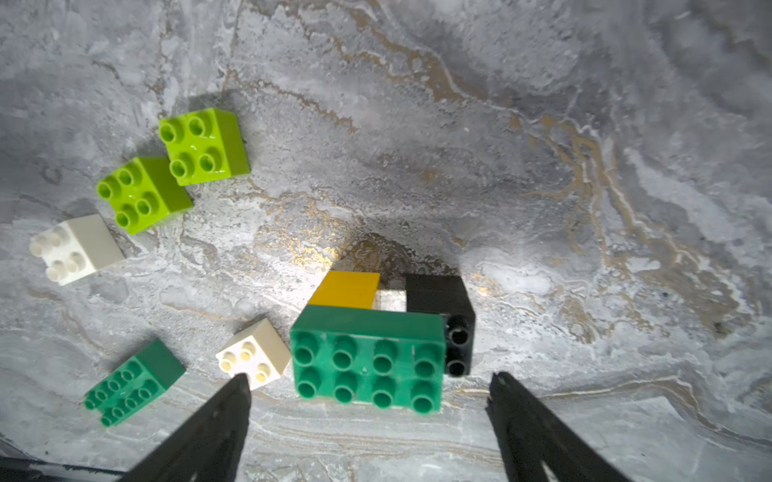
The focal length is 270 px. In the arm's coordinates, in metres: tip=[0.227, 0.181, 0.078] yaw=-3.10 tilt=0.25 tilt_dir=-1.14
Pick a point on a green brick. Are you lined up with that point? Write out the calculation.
Green brick: pixel (366, 355)
Spot straight below the gripper: (377, 373)
Error right in the picture ≈ -0.005 m
Error up in the picture ≈ 0.007 m
Picture right, in the arm's axes = (cos(yaw), sin(yaw)) = (cos(-3.10), sin(-3.10)) = (-0.999, -0.042)
Picture up, in the arm's axes = (-sin(yaw), cos(yaw)) = (0.042, -0.999)
Move = error right × picture right + error up × picture up = -0.005 × (-0.999, -0.042) + 0.007 × (0.042, -0.999) = (0.005, -0.007) m
Target = tip + move = (0.227, 0.181) + (0.005, -0.007) = (0.232, 0.174) m
Distance to move = √(0.005² + (-0.007)²) = 0.009 m
Lined up (within 0.02 m)? 0.009 < 0.02, so yes
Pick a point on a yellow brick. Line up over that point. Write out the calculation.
Yellow brick: pixel (347, 290)
Spot straight below the gripper: (377, 373)
Error right in the picture ≈ -0.018 m
Error up in the picture ≈ 0.016 m
Picture right, in the arm's axes = (cos(yaw), sin(yaw)) = (cos(-3.10), sin(-3.10)) = (-0.999, -0.042)
Picture up, in the arm's axes = (-sin(yaw), cos(yaw)) = (0.042, -0.999)
Move = error right × picture right + error up × picture up = -0.018 × (-0.999, -0.042) + 0.016 × (0.042, -0.999) = (0.019, -0.015) m
Target = tip + move = (0.227, 0.181) + (0.019, -0.015) = (0.246, 0.166) m
Distance to move = √(0.019² + (-0.015)²) = 0.024 m
Lined up before the move (within 0.02 m)? 0.024 ≥ 0.02, so no
